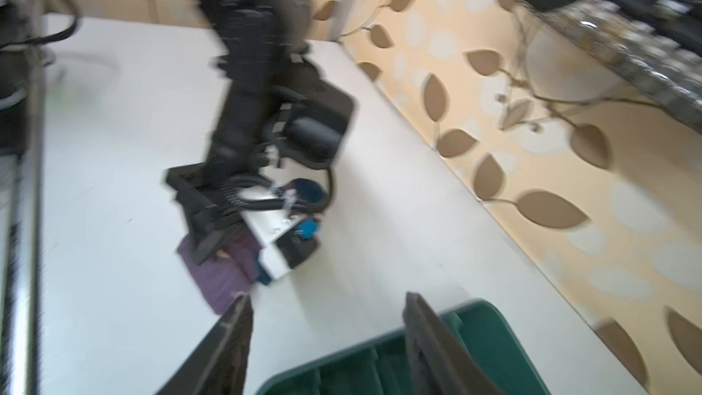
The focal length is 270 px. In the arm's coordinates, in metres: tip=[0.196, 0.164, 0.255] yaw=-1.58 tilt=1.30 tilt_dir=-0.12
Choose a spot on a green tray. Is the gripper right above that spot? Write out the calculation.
Green tray: pixel (362, 375)
Spot straight below the gripper: below the image
Error right in the image ≈ 0.121 m
Error up in the image ≈ 0.019 m
Image right, in the arm's axes = (cos(yaw), sin(yaw)) = (cos(-1.58), sin(-1.58)) = (-0.009, -1.000)
Image up, in the arm's axes = (-sin(yaw), cos(yaw)) = (1.000, -0.009)
Move = error right · image right + error up · image up = 0.121 · (-0.009, -1.000) + 0.019 · (1.000, -0.009) = (0.018, -0.121) m
Target = tip + move = (0.196, 0.164) + (0.018, -0.121) = (0.214, 0.043) m
Distance to move = √(0.018² + (-0.121)²) = 0.122 m
Lined up (within 0.02 m)? 0.122 ≥ 0.02, so no
